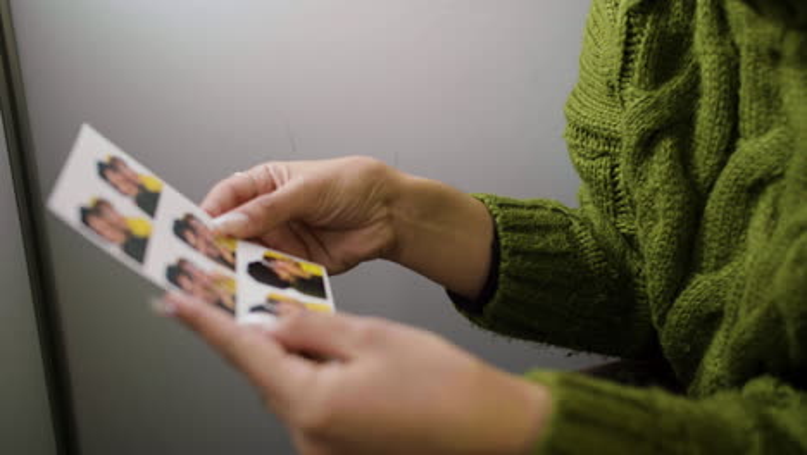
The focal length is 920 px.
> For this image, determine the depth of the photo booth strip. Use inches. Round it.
17 inches.
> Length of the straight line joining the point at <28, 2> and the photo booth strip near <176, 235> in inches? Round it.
12 inches.
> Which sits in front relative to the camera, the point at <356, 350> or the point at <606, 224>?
The point at <356, 350>.
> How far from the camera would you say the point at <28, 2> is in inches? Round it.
25 inches.
